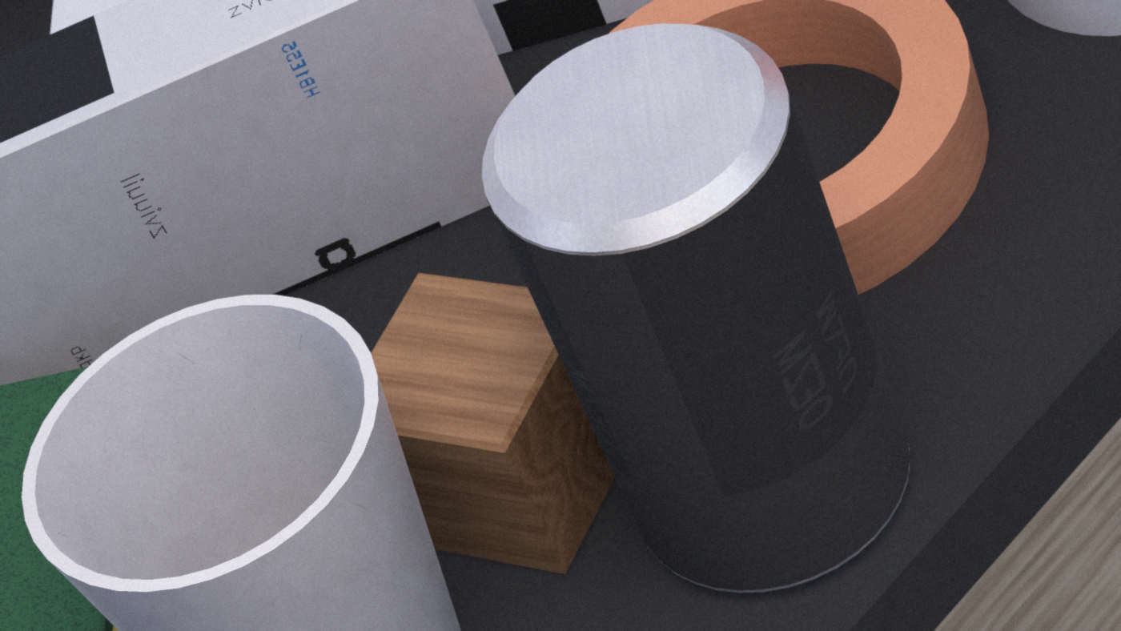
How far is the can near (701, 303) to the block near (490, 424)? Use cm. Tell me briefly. Straight line: 8.4 centimetres.
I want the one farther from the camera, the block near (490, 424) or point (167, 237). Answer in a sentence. That would be point (167, 237).
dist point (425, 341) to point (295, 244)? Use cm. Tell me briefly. roughly 9.9 centimetres
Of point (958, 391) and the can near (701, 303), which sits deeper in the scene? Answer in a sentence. Point (958, 391) is more distant.
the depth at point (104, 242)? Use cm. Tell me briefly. 74.2 centimetres or so.
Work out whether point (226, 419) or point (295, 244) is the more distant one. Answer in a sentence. Point (295, 244) is further.
